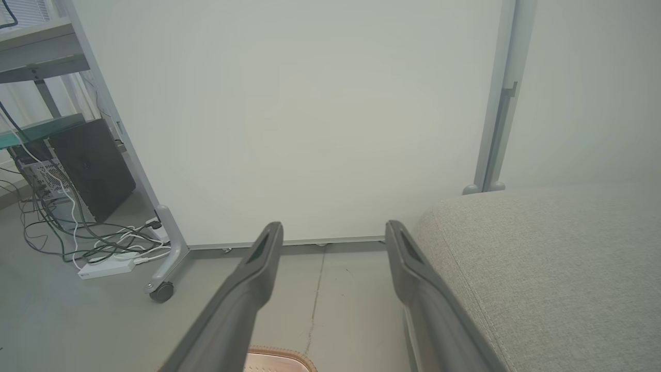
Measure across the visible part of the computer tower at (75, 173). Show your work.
True size: about 46.7 cm
Edges: (54, 132), (99, 221)
Size in the image = sqrt((99 - 54)^2 + (221 - 132)^2) = 100 px
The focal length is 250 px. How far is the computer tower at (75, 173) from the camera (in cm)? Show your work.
Depth = focal length * true size / size in the image = 250 * 46.7 / 100 = 116.8 cm
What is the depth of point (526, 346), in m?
0.22
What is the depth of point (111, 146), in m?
1.54
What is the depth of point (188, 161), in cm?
73.5
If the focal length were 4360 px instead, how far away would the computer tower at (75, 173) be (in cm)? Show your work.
Depth = focal length * true size / size in the image = 4360 * 46.7 / 100 = 2036.1 cm
